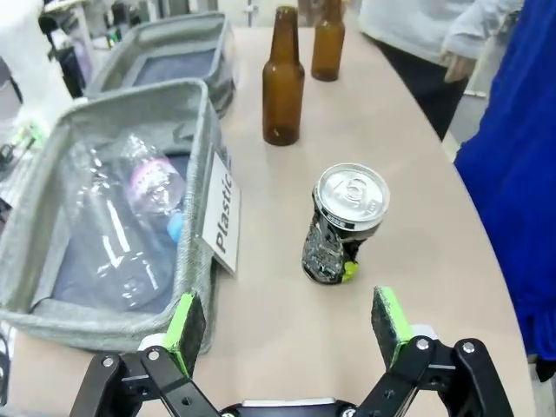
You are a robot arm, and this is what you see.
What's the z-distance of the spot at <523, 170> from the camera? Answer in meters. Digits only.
0.315
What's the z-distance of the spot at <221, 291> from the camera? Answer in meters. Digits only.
0.306
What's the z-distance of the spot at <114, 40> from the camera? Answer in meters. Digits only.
1.717
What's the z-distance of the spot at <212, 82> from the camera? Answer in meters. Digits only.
0.423
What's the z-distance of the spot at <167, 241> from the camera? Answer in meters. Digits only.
0.328
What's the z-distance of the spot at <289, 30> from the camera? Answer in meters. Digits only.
0.314
